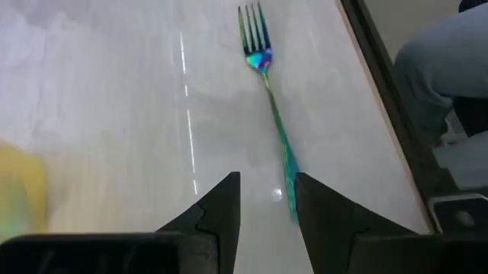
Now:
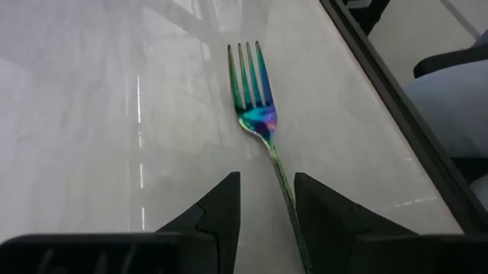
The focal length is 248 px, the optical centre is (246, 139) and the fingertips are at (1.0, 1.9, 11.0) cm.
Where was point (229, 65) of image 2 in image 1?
[240, 21]
